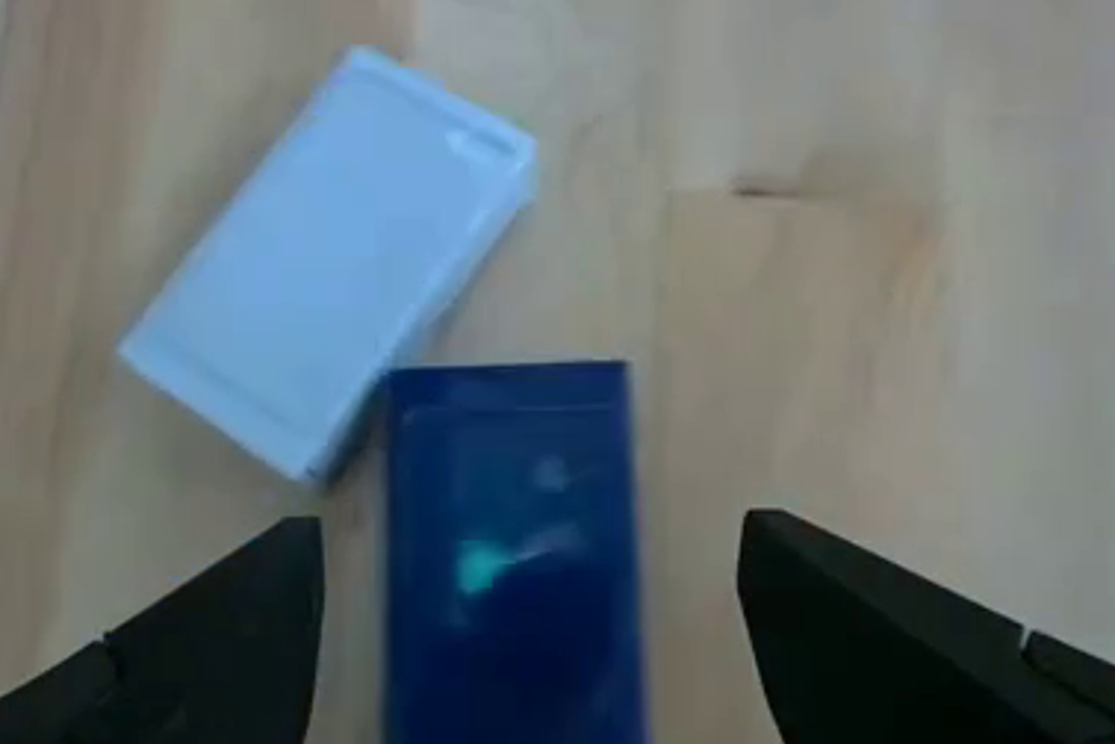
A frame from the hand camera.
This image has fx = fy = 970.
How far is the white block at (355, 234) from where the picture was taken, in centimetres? I'd say 14.3 cm.
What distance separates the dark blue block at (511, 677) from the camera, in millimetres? It's 124 mm away.
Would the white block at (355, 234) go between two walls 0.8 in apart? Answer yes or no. no
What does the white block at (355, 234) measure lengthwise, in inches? I'd put the white block at (355, 234) at 2.4 in.
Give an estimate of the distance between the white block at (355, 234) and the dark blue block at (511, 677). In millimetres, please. Best guess: 67 mm.
